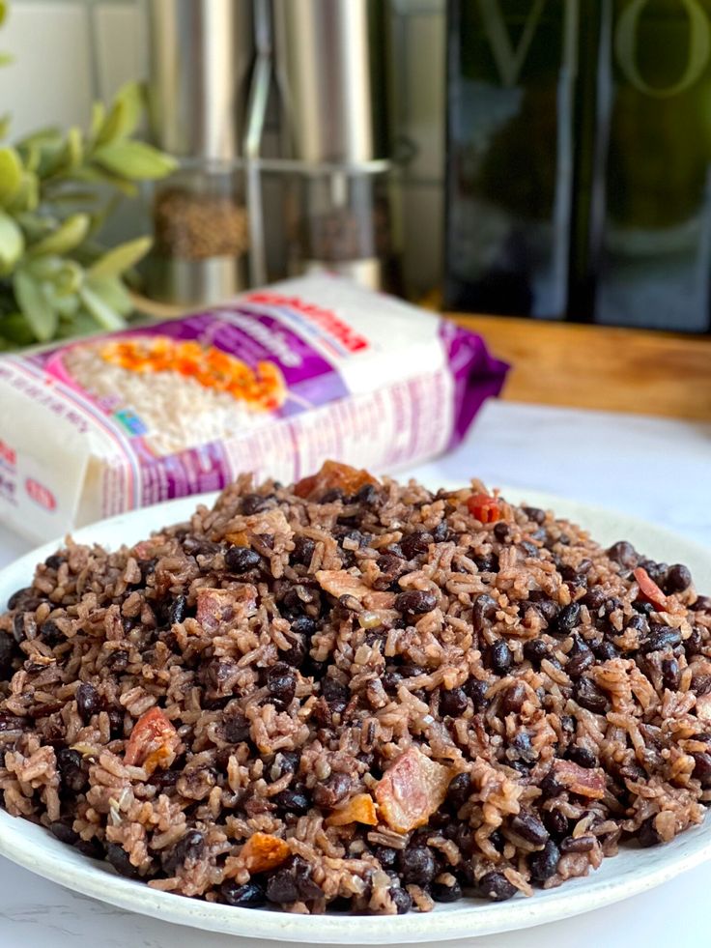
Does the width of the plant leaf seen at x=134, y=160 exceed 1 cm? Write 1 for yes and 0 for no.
1

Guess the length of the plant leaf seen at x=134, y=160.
4.6 cm

